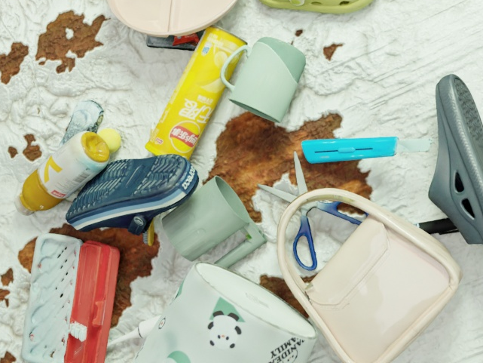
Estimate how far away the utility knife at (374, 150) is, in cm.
95.5
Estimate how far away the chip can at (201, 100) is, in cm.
104.5
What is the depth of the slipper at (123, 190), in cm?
102.2
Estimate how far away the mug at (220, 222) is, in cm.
100.8
